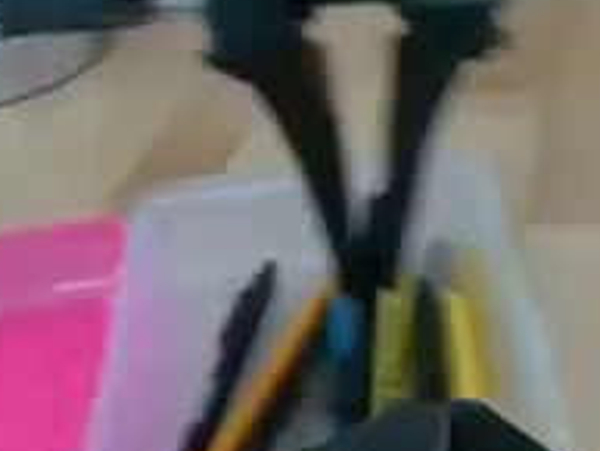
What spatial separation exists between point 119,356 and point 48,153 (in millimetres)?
218

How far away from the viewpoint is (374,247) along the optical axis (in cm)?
27.9

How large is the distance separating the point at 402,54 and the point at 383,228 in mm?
49

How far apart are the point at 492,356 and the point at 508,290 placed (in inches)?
0.85

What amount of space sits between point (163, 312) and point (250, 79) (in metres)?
0.13

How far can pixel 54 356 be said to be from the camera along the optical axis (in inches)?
14.69

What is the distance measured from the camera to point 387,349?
12.18 inches

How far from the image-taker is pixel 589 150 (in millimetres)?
422

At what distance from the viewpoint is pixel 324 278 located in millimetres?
375

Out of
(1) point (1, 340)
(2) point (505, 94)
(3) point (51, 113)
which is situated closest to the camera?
(1) point (1, 340)

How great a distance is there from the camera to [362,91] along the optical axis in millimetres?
498

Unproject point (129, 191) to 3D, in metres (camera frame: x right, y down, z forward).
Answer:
(-0.079, -0.015, 0.466)

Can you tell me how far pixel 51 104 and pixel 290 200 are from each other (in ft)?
0.74

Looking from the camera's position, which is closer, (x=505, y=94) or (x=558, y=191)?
(x=558, y=191)

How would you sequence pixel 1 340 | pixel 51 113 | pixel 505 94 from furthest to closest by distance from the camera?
pixel 51 113, pixel 505 94, pixel 1 340

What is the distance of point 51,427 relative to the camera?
0.34 metres

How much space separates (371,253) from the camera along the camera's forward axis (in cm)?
27.9

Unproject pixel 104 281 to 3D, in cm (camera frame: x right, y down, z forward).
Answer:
(-7.6, 2.2, 39.1)

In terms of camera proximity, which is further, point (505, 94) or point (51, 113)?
point (51, 113)

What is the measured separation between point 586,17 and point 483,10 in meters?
0.29

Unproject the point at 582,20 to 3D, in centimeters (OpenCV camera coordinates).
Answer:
(14.4, -10.4, 51.6)

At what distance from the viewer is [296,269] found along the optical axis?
0.38m
